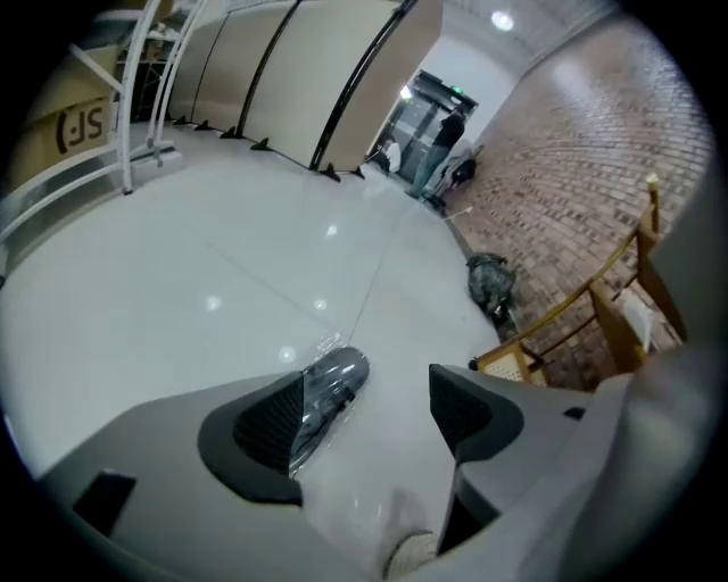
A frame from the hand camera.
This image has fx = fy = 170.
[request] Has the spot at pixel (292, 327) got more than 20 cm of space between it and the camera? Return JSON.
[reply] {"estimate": true}
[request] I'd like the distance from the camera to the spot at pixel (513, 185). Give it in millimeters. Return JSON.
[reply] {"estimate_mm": 1233}
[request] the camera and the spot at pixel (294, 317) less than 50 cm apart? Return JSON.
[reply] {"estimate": true}
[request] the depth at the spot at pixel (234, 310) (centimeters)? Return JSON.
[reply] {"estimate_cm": 27.9}
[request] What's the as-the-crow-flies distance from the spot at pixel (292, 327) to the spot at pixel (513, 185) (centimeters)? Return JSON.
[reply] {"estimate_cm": 214.7}
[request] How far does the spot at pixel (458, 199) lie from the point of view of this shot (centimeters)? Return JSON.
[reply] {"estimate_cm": 252.0}
